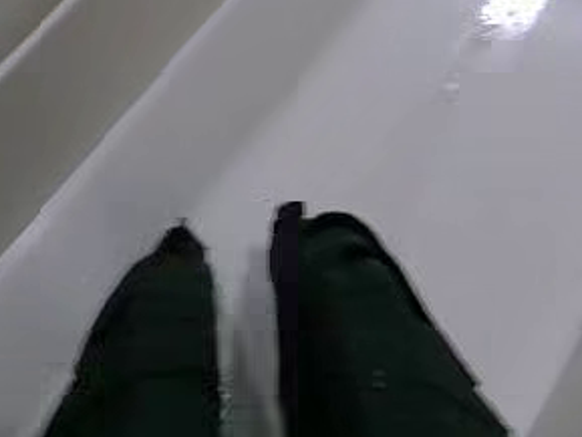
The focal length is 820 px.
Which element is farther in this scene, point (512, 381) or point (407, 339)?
point (512, 381)

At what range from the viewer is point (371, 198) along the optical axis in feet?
0.405

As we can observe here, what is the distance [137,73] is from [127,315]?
0.042 metres

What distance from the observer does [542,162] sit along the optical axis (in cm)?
13.7

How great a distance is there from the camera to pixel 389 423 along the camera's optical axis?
0.214 ft

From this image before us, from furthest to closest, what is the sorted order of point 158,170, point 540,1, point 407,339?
point 540,1
point 158,170
point 407,339

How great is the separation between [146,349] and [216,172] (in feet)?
0.148

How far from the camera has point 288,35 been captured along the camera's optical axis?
122mm

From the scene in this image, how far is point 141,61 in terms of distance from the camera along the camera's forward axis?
107 mm

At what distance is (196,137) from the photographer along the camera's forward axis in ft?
0.365

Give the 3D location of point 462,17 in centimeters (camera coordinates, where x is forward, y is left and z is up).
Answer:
(13.7, -2.8, 3.3)

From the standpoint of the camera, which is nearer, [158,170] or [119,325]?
[119,325]

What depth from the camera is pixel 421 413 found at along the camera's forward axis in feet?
0.219

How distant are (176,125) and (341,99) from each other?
0.092ft

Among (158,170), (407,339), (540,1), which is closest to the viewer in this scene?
(407,339)

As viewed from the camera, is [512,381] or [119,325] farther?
[512,381]

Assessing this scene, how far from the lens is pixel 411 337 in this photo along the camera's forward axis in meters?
0.073

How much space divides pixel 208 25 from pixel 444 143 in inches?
1.66

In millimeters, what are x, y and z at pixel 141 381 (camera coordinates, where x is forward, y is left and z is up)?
(68, 12, -14)

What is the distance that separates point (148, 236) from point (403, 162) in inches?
1.74

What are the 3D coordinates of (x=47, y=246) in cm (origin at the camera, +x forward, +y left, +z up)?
(9.9, 3.0, -0.4)

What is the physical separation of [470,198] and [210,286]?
6.1 centimetres

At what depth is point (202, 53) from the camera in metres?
0.114
